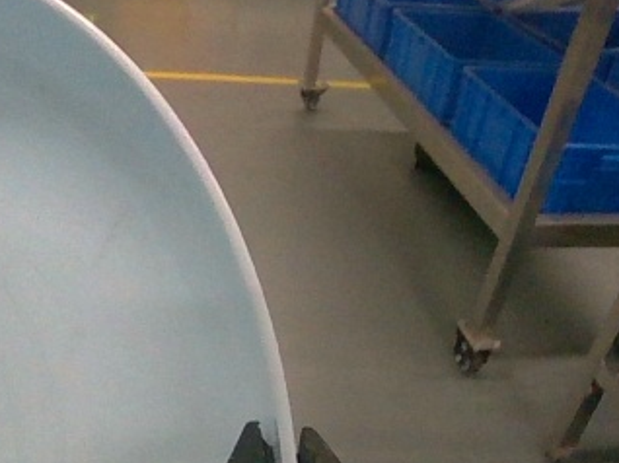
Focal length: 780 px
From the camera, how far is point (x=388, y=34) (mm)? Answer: It's about 2359 mm away.
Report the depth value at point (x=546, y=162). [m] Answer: Close to 1.543 m.
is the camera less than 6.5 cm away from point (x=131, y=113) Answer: no
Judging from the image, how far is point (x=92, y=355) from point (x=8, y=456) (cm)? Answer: That's roughly 2.0 cm.
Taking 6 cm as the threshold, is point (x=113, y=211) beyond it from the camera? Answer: yes
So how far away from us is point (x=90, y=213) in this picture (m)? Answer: Depth: 0.120 m.
